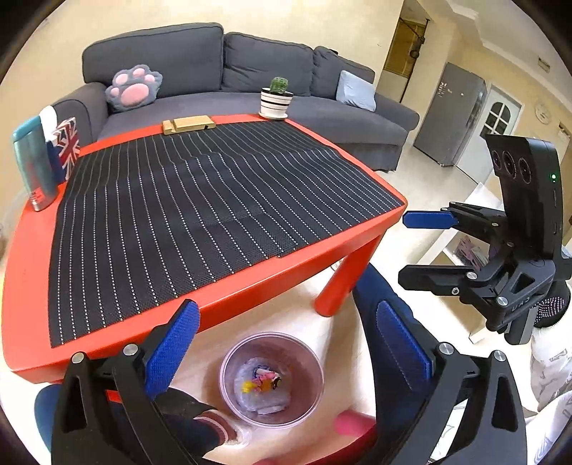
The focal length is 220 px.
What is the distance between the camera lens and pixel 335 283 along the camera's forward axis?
2.031ft

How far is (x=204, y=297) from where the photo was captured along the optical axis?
185 mm

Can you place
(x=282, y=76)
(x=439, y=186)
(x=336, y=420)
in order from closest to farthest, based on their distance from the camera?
(x=336, y=420) → (x=282, y=76) → (x=439, y=186)

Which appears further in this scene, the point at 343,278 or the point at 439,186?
the point at 439,186

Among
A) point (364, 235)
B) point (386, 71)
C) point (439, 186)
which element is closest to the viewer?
point (364, 235)

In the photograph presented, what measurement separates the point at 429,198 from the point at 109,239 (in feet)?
6.768

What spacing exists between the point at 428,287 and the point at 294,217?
0.199 metres

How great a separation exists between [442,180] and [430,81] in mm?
1739

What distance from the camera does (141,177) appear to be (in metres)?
0.270

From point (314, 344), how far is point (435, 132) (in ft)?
11.632

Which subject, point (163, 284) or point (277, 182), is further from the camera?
point (277, 182)

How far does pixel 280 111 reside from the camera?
55.9cm

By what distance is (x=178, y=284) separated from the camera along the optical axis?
185 millimetres

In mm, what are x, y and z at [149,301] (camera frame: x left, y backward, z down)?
(126, -166, 54)

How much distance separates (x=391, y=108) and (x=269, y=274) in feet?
6.296

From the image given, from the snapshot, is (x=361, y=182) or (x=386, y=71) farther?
(x=386, y=71)

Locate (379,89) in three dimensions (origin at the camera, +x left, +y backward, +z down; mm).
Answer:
(-1544, -2835, -2582)

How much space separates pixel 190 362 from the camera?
50.7 cm

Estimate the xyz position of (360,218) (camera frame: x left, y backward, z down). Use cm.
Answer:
(-10.8, -31.7, -3.6)

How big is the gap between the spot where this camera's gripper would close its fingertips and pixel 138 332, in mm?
135

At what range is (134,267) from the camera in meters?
0.184

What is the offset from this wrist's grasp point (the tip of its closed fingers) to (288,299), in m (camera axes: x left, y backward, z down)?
(0.000, -0.594, 0.160)

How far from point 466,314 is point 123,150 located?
1.491 meters

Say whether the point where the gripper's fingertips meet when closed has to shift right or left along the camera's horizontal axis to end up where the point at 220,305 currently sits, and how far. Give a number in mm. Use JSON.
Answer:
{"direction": "left", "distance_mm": 62}

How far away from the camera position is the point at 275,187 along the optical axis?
32.6cm

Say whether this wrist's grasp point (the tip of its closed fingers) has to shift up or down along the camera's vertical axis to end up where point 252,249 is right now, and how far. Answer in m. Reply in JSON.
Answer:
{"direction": "up", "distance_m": 0.027}

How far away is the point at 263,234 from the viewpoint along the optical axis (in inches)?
9.93
